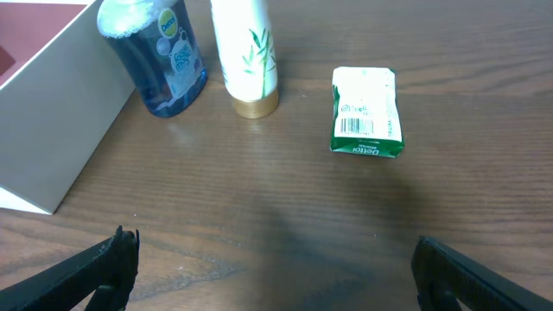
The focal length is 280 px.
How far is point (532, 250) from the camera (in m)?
0.187
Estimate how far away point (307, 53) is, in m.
0.328
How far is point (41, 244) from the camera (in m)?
0.214
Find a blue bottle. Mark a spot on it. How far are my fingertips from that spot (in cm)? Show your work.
Where the fingertips would meet: pixel (273, 257), depth ≈ 9.5 cm
Blue bottle: pixel (144, 27), depth ≈ 21.5 cm
Ahead = object depth − fingertip depth = 21.5 − 9.5 = 12.0 cm
Right of the fingertips ≈ -9.9 cm
Down from the fingertips ≈ -13.3 cm
Total distance = √(ahead² + right² + down²) = √(12.0² + (-9.9)² + (-13.3)²) = 20.5 cm
